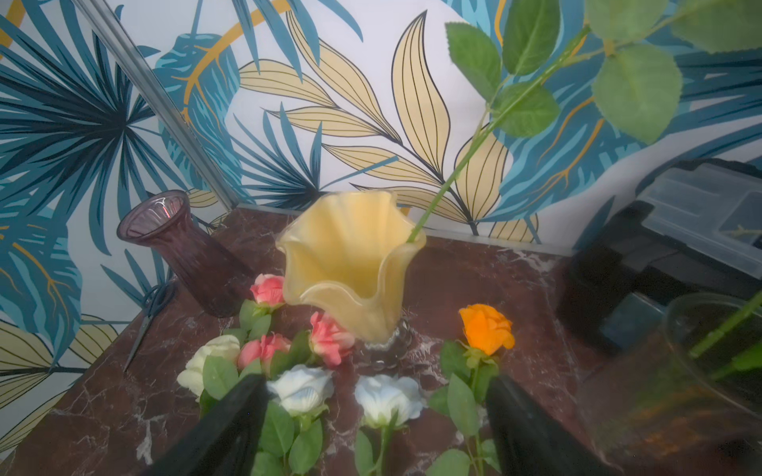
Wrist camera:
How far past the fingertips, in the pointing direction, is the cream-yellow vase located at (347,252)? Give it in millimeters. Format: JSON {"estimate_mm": 228}
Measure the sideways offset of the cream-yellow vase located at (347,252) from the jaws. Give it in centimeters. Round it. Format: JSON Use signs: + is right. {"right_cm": -4}
